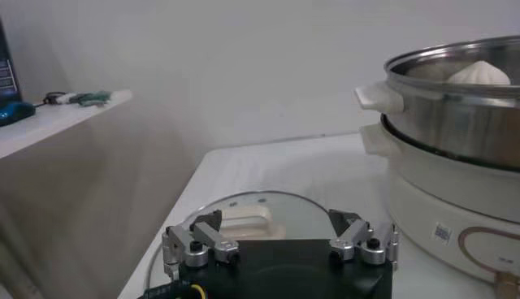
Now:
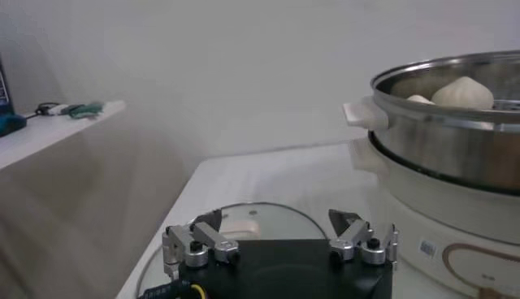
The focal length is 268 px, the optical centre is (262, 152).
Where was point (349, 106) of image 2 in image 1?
[362, 89]
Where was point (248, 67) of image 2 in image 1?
[255, 56]
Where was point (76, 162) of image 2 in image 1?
[83, 153]
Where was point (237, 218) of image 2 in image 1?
[247, 205]
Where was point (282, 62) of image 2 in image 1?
[290, 51]
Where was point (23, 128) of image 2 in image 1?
[31, 116]
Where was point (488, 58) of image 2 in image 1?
[504, 42]
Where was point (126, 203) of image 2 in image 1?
[132, 194]
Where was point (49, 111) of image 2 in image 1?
[57, 100]
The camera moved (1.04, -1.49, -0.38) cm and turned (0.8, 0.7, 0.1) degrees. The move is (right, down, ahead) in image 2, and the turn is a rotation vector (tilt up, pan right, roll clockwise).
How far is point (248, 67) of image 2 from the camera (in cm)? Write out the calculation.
Same point in image 1: (255, 56)
Lens distortion: small
With the camera's turn undone = (255, 56) rotated by (-0.8, -0.7, -0.1) degrees = (252, 60)
Disparity in y = 60 - 67 = -7 px, too small to triangulate
Estimated depth: about 65.3 cm
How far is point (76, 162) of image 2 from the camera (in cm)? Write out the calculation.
Same point in image 1: (83, 153)
Lens distortion: small
With the camera's turn undone = (83, 153) rotated by (-0.8, -0.7, -0.1) degrees = (78, 157)
Disparity in y = 157 - 162 = -5 px, too small to triangulate
Estimated depth: about 79.8 cm
